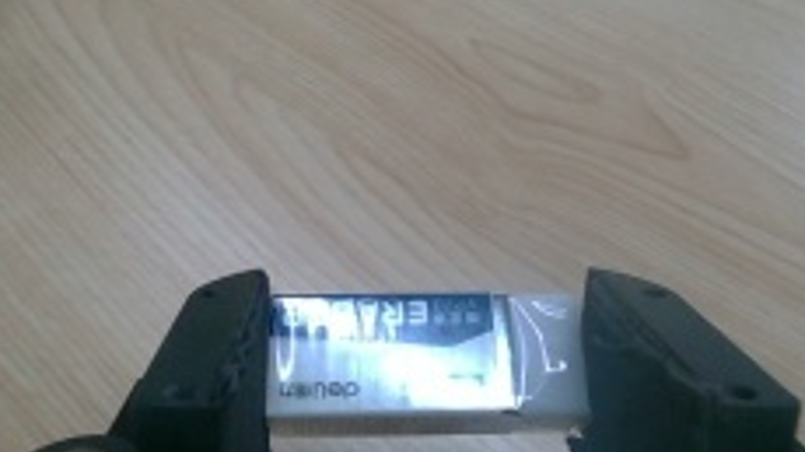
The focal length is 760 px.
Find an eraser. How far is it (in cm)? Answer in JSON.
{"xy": [404, 362], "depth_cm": 9.1}
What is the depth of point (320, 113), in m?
0.191
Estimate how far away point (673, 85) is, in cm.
19.0
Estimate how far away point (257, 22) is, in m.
0.207
